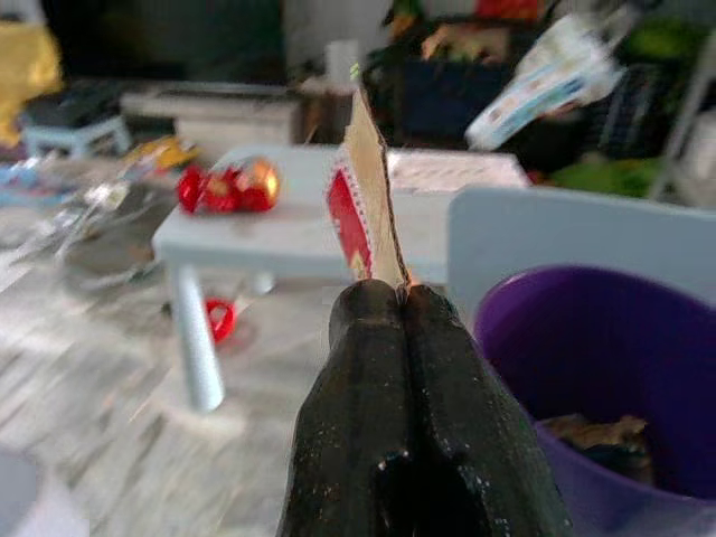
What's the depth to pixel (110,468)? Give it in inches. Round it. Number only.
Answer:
36
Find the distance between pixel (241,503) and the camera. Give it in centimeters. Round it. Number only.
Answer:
87
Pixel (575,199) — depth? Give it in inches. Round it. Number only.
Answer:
22
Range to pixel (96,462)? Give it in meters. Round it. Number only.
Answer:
0.93
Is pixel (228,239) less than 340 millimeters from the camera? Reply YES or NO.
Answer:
NO
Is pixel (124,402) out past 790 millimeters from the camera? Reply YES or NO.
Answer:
YES
